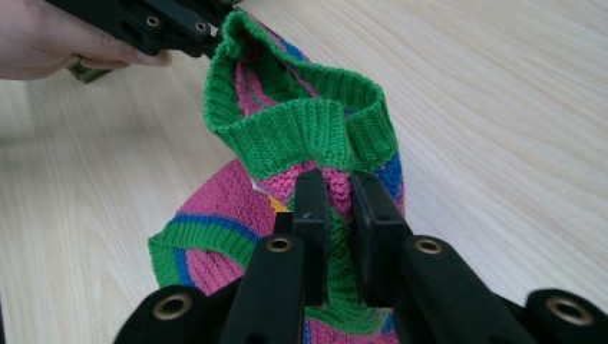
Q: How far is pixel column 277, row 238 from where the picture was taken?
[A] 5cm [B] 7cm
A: [B] 7cm
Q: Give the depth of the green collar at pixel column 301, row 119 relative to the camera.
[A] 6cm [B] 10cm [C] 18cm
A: [B] 10cm
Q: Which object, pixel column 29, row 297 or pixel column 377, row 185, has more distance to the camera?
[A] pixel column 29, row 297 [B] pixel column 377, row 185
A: [A] pixel column 29, row 297
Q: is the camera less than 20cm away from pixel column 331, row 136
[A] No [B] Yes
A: [B] Yes
